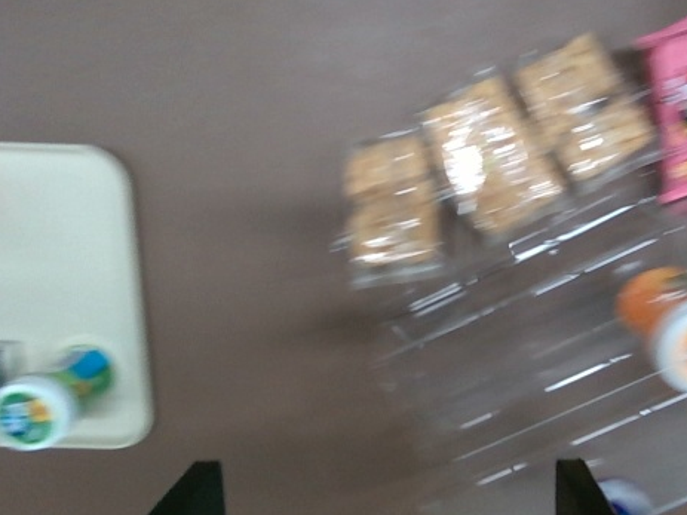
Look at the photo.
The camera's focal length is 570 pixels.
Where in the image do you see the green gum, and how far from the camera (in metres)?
(37, 407), 0.42 meters
